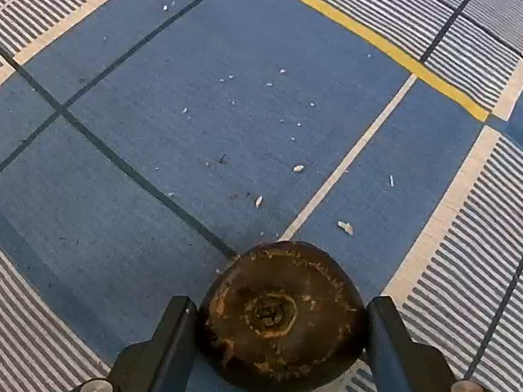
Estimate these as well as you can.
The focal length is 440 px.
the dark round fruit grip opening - 4.3cm.
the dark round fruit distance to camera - 11.1cm.
